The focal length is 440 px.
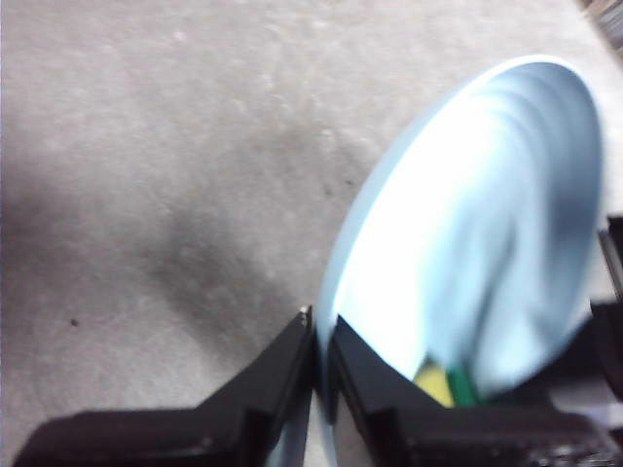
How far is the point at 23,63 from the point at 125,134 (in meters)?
0.071

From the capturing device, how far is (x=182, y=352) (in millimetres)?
257

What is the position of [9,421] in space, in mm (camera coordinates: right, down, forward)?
(-147, 89, 209)

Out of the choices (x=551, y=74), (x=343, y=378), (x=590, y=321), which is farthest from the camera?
(x=590, y=321)

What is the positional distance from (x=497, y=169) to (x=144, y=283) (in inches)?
7.89

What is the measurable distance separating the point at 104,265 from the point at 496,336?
211 mm

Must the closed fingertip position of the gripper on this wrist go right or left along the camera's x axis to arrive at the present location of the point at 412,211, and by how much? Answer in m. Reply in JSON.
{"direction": "right", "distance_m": 0.034}

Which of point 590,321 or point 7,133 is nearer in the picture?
point 590,321

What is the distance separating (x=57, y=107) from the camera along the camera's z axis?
27.2 centimetres

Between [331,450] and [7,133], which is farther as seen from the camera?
[7,133]

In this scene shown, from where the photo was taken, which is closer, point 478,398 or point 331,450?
point 331,450

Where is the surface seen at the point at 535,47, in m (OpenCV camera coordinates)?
(0.308, -0.267, 0.632)

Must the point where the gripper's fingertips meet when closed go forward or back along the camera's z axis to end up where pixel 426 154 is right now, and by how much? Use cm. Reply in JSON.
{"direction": "forward", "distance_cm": 2.7}

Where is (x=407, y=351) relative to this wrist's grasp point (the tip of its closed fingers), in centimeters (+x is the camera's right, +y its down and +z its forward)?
(3.5, 1.9, 4.2)

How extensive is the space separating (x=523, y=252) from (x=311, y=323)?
12.8 cm

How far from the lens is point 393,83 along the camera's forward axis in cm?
44.5

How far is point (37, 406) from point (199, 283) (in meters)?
0.102

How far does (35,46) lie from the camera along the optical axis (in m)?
0.279

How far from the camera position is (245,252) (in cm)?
30.0

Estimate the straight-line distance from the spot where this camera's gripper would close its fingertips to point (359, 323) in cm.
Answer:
2.4

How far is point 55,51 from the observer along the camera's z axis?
0.284 m

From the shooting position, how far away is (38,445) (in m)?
0.053

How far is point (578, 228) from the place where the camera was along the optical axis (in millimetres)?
204

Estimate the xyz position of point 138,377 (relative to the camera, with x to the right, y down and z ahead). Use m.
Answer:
(-0.098, 0.078, 0.242)

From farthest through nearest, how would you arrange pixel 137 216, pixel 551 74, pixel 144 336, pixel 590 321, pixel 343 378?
pixel 137 216 > pixel 144 336 > pixel 590 321 > pixel 551 74 > pixel 343 378

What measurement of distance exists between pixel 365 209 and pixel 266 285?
0.193 m

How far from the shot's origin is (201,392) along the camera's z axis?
0.255 m
